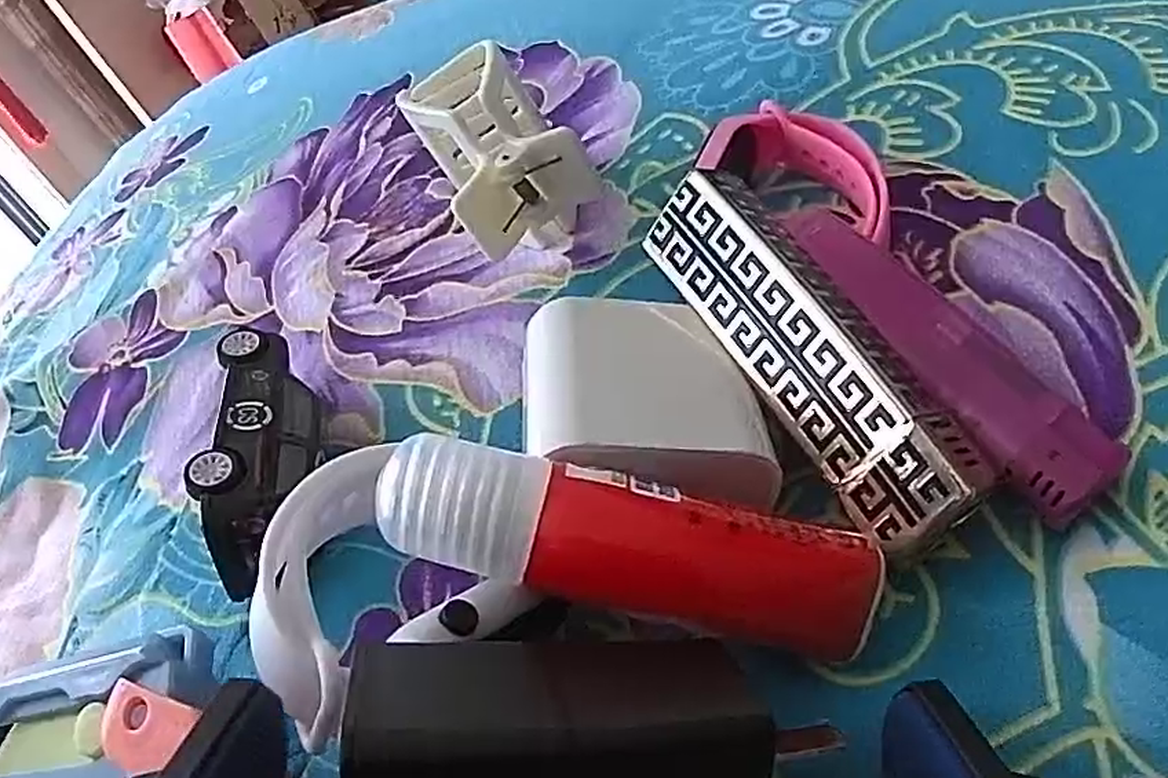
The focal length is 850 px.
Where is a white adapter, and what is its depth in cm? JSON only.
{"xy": [631, 389], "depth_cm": 13.9}
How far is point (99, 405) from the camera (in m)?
0.27
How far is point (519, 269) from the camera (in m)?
0.22
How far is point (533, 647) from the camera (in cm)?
10.7
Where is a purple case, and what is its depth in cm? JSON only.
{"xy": [1051, 450], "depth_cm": 12.2}
